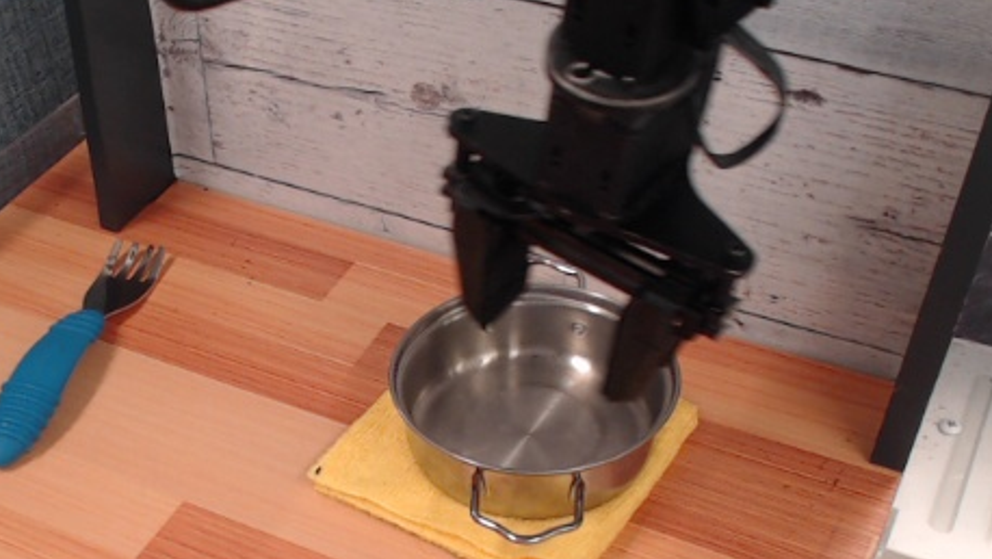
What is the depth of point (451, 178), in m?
0.412
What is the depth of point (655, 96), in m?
0.335
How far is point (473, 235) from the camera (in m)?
0.407
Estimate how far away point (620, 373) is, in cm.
40.5
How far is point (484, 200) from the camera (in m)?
0.398
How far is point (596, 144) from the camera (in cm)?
35.7
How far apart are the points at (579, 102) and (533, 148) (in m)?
0.040
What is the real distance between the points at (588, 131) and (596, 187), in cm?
1.7
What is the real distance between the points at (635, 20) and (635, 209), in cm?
6.4
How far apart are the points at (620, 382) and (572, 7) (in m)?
0.119
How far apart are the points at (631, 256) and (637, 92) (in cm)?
6.4
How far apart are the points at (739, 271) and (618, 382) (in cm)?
5.9
